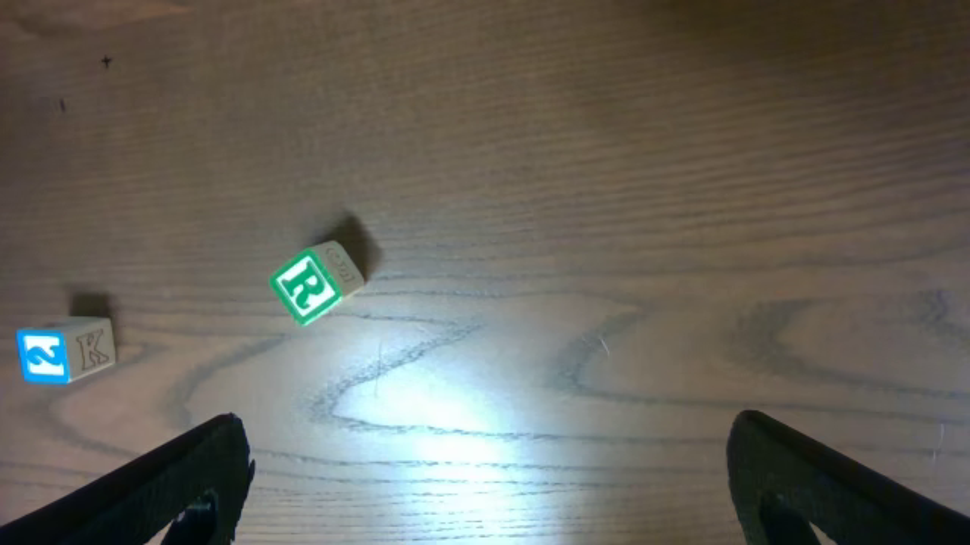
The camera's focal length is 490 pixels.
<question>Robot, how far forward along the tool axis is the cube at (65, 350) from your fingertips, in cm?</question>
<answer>It's 14.9 centimeters.</answer>
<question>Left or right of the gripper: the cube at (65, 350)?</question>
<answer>left</answer>
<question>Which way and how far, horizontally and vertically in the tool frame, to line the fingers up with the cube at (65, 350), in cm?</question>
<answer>Shift 22.6 centimeters to the left and 7.8 centimeters down.</answer>
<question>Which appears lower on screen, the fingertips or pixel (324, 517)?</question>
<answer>In the photo, pixel (324, 517) appears lower than the fingertips.</answer>
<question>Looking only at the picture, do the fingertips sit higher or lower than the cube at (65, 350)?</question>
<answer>The fingertips are lower in the picture.</answer>
